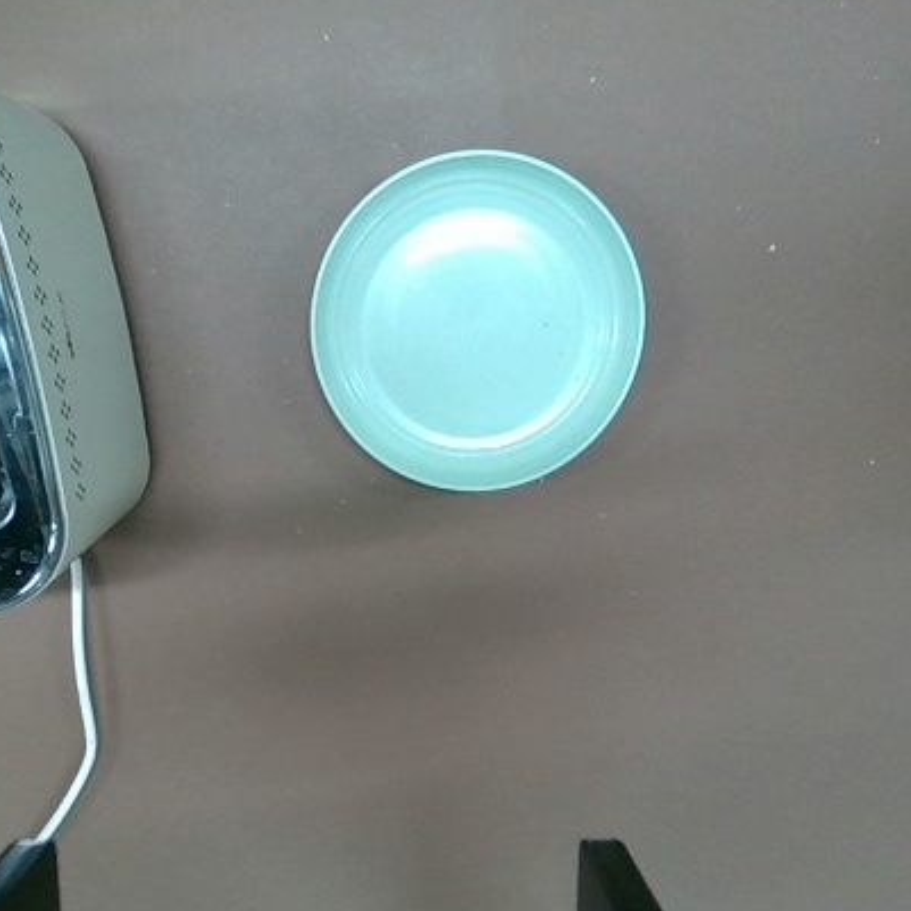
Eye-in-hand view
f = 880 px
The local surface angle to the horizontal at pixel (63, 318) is 89°.
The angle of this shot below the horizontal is 78°.
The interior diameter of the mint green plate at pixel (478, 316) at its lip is 7 inches.
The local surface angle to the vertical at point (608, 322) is 68°.
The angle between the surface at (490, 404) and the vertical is 88°.
